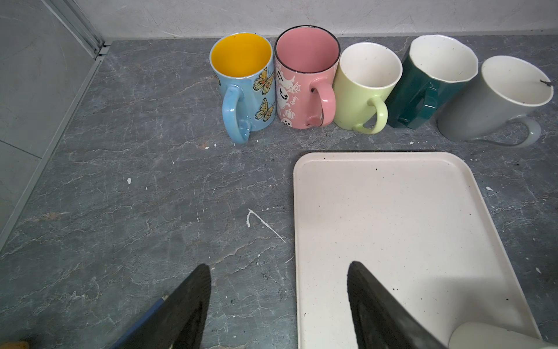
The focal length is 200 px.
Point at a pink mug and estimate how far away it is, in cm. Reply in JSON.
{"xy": [307, 46], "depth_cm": 28.9}
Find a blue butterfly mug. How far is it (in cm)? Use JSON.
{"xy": [241, 56], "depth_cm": 29.5}
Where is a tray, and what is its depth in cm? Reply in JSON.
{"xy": [394, 211], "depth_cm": 28.4}
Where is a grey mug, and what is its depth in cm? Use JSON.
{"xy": [510, 89], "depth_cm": 26.3}
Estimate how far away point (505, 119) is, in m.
0.256
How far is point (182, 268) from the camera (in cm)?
26.2
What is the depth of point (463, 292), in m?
0.243
